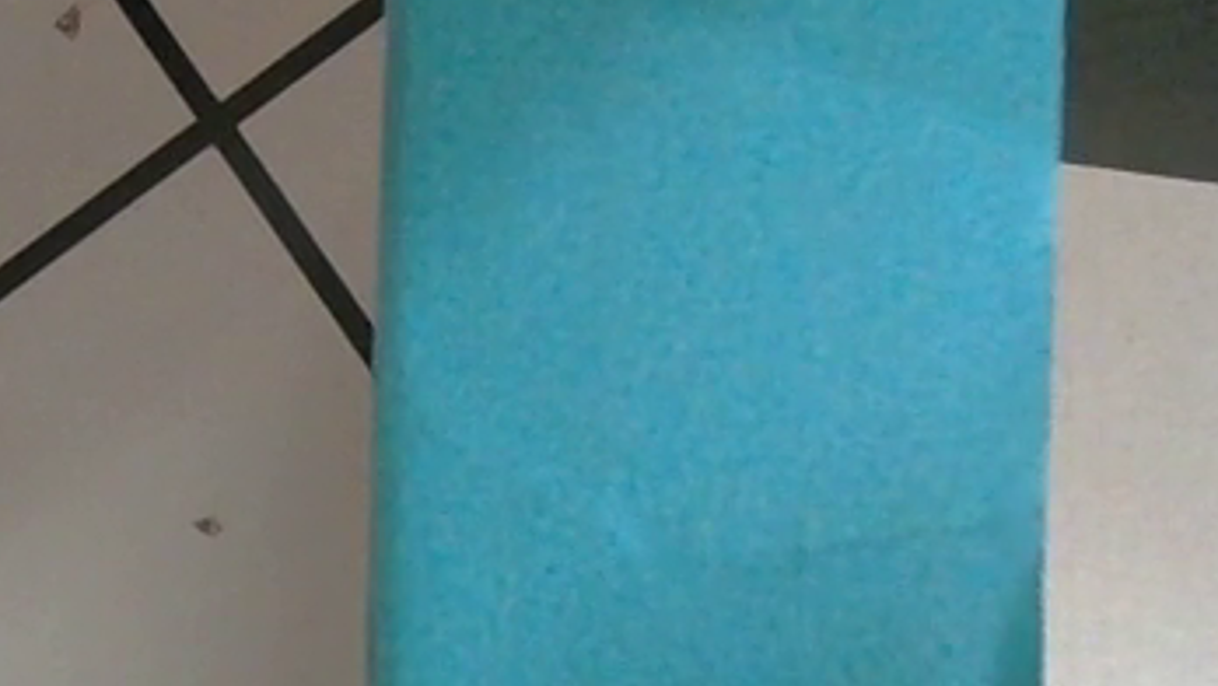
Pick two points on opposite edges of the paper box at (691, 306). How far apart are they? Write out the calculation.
Real size ≈ 2.6 cm
Endpoints: (384, 301), (1052, 314)
Apparent size = √((1052 - 384)² + (314 - 301)²) = 668 px
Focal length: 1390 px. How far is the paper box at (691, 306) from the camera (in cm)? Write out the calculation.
Depth = focal length × real size / apparent size = 1390 × 2.6 / 668 = 5.4 cm
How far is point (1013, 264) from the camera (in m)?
0.06
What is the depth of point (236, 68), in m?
0.19
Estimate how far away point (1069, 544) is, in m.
0.18
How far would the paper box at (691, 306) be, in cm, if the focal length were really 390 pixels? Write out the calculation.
Depth = focal length × real size / apparent size = 390 × 2.6 / 668 = 1.5 cm
